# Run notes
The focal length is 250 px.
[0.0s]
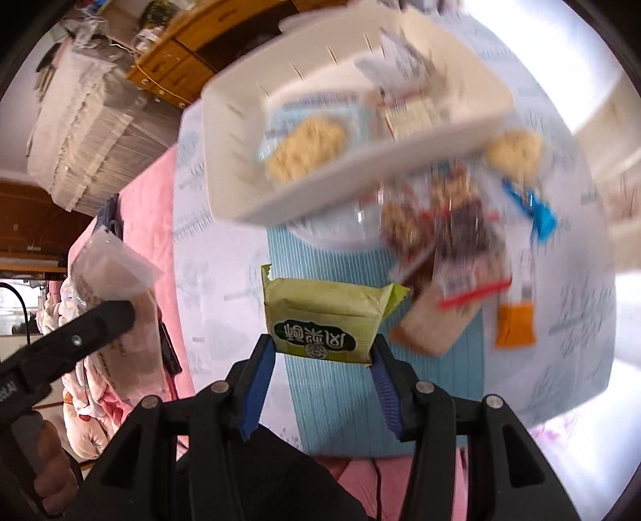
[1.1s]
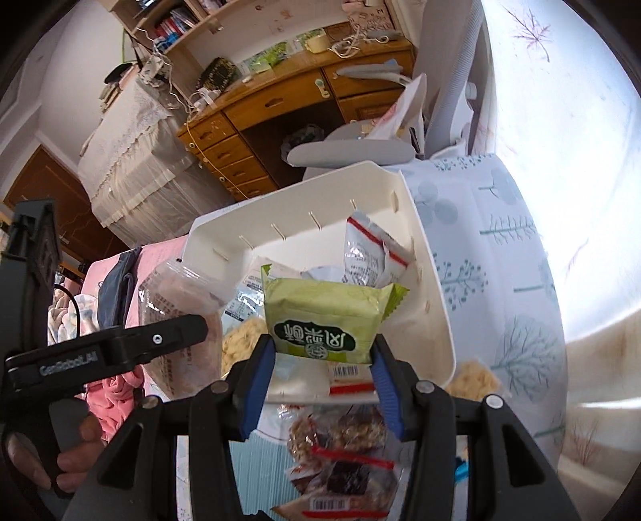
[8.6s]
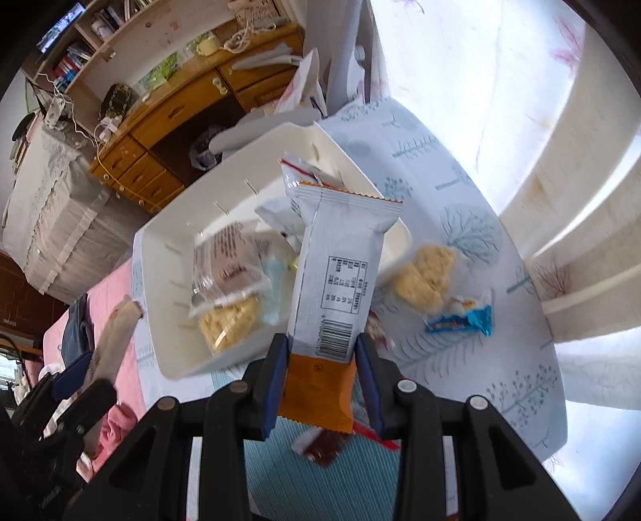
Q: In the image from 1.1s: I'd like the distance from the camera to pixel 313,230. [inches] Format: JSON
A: {"estimate_in": 14}
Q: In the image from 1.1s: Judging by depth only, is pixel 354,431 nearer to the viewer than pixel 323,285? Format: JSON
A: {"estimate": false}
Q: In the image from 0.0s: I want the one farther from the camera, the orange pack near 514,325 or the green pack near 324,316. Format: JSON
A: {"estimate": "orange pack"}
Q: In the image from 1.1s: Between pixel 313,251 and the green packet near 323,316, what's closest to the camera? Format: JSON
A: {"estimate": "green packet near 323,316"}
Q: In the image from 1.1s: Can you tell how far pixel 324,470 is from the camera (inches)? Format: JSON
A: {"estimate_in": 7}
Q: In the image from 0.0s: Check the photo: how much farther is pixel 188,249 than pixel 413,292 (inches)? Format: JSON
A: {"estimate_in": 5}
